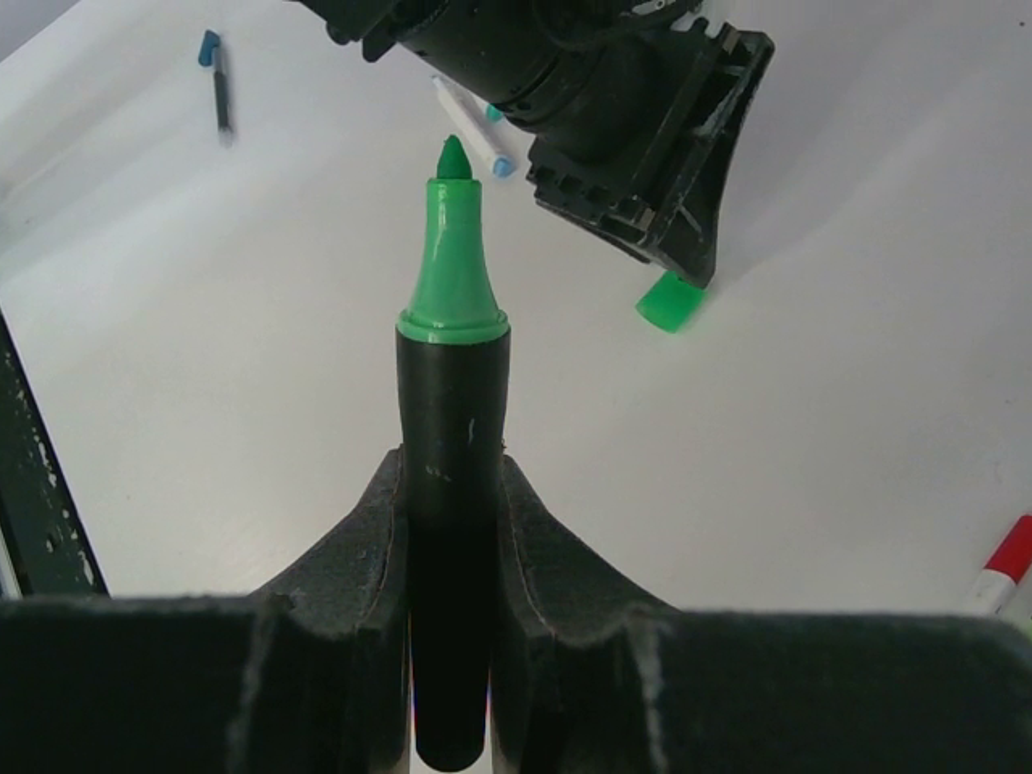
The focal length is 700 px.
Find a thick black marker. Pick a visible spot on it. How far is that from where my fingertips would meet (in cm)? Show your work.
Where the fingertips would meet: at (454, 466), depth ≈ 14.9 cm
Thick black marker: at (450, 389), depth ≈ 9.5 cm
Ahead = object depth − fingertip depth = 9.5 − 14.9 = -5.4 cm
Right of the fingertips ≈ 0.0 cm
Down from the fingertips ≈ -1.7 cm
Distance = √(ahead² + right² + down²) = √((-5.4)² + 0.0² + (-1.7)²) = 5.7 cm
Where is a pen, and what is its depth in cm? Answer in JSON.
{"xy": [1015, 553], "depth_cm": 29.1}
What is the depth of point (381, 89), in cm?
51.6
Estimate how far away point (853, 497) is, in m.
0.324
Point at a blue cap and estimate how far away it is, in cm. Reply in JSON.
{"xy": [210, 47], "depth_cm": 58.1}
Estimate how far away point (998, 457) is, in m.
0.313
